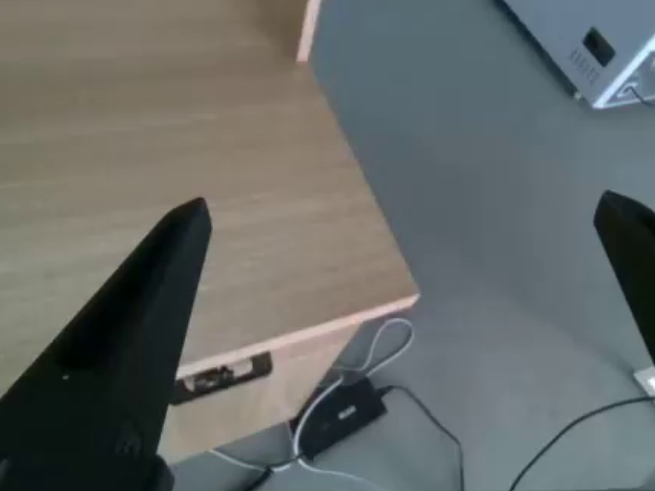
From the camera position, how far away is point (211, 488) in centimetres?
104.4

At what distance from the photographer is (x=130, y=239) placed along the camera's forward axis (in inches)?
17.66

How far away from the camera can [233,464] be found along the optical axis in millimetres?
1077

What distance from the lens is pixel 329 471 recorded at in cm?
111.1

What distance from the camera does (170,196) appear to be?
0.48 meters
